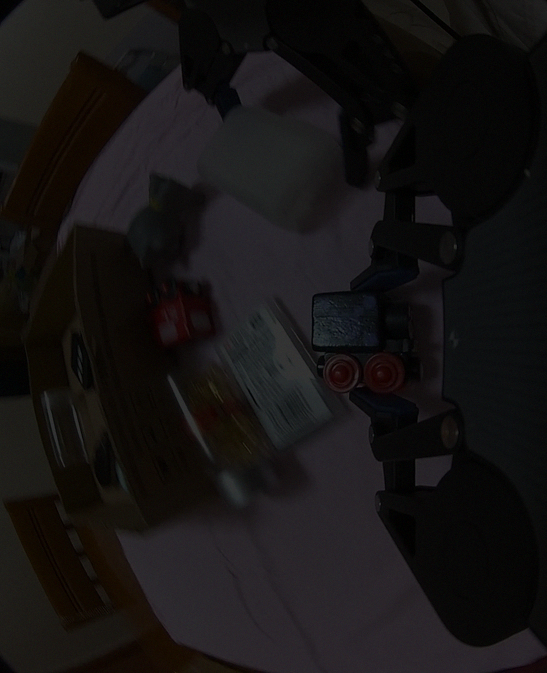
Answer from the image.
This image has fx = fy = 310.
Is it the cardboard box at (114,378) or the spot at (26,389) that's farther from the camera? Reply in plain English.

The spot at (26,389) is the farther one.

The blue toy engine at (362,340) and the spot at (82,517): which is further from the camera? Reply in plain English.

That would be the spot at (82,517).

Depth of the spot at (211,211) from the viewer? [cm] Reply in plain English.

About 22.9cm from the camera.

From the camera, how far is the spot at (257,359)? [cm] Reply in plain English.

That's 19.1cm.

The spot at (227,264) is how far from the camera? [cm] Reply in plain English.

It's 21.8cm away.

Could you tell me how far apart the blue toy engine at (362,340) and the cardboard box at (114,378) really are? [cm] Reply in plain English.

Straight line: 15.9cm.

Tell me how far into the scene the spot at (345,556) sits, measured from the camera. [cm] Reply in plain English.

The depth is 16.6cm.

